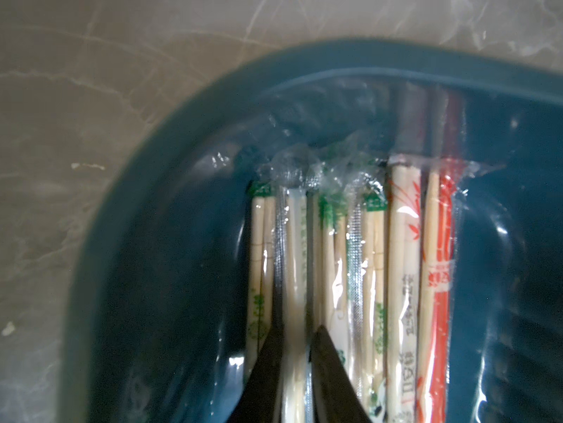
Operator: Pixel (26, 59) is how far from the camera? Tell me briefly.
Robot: Approximately 9.1 cm.
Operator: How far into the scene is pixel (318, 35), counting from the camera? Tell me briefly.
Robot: 9.5 cm.
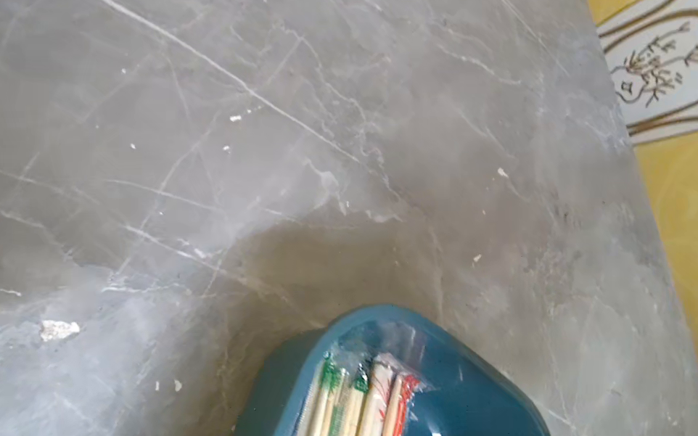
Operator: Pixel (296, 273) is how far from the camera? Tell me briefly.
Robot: Approximately 25.7 cm.
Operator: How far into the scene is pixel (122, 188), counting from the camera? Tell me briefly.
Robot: 21.1 cm.
